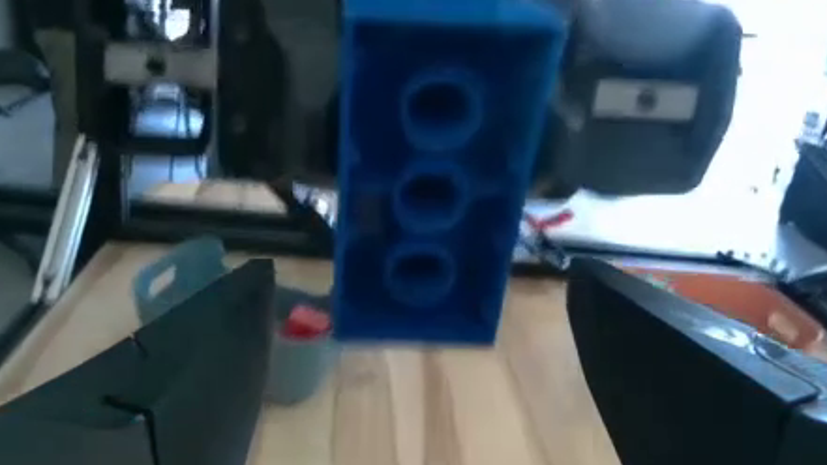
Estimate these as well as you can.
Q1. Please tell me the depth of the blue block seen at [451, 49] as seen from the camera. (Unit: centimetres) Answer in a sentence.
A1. The distance between the lens and the blue block seen at [451, 49] is 8.7 cm.

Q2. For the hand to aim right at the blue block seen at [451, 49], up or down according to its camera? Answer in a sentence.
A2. In the gripper's camera frame, the direction toward the blue block seen at [451, 49] is up.

